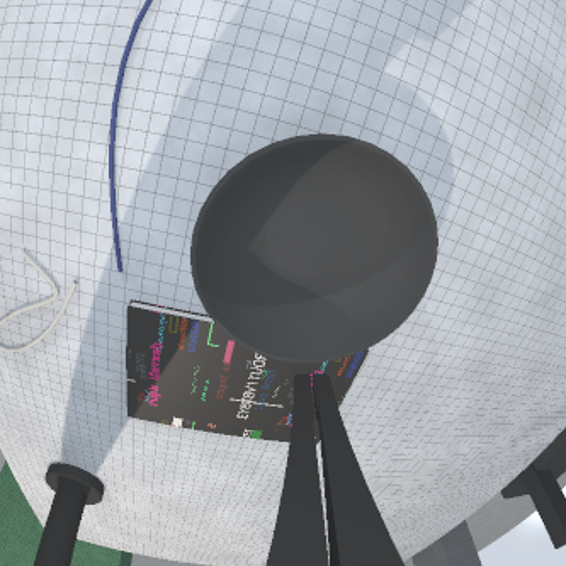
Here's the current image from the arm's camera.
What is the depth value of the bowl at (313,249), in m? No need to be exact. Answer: 0.25 metres or so.
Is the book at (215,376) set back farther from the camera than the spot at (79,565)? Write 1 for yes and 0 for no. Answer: 0
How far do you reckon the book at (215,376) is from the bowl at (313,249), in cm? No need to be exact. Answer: Approximately 14 centimetres.
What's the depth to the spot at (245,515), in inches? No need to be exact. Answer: Looks like 18 inches.
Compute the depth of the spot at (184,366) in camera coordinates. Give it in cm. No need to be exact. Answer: Maybe 29 centimetres.
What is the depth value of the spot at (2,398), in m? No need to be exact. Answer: 0.32 metres.
